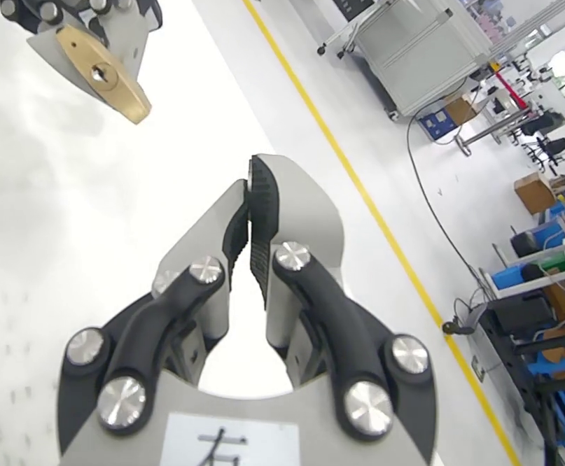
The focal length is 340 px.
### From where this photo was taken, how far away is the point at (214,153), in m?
0.430 m

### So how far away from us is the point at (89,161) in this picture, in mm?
308 mm

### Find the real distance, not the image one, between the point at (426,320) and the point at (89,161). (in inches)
86.0 in

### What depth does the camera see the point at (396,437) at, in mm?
69 mm

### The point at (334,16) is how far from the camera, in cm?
348.2 cm

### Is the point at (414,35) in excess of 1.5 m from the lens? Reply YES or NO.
YES

